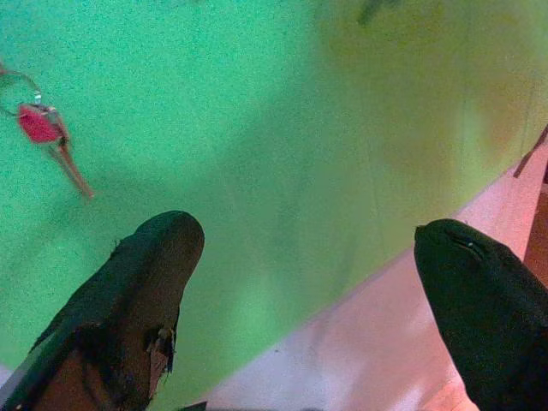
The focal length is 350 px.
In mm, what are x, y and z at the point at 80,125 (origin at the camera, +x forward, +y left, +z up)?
(165, 94, 38)

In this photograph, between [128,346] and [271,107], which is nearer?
[128,346]

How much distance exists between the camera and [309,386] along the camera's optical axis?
1.292ft

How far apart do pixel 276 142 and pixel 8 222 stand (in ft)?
0.493

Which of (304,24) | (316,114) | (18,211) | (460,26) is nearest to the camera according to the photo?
(18,211)

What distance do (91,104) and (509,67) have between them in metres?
0.363

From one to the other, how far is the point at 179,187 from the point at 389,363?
416 millimetres

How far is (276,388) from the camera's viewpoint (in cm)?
36.2

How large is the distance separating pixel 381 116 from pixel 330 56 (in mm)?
71

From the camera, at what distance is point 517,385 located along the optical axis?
6.1cm

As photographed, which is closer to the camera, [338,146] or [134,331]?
[134,331]

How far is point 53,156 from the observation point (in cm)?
16.5

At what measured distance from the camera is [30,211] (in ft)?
0.560

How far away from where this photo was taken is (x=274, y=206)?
0.250m

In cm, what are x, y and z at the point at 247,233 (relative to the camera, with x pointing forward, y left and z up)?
(24.8, 2.1, -2.0)

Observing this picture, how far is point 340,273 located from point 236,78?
0.207 meters

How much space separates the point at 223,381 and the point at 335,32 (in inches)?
11.53

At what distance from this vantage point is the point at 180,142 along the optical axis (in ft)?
0.638

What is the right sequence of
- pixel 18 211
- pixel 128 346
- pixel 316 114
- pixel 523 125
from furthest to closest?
pixel 523 125
pixel 316 114
pixel 18 211
pixel 128 346

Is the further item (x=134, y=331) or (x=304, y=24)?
(x=304, y=24)

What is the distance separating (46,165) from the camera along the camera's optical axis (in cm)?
16.5

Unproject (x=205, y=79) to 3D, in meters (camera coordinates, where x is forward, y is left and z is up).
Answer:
(0.187, 0.038, 0.067)

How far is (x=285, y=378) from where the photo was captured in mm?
361
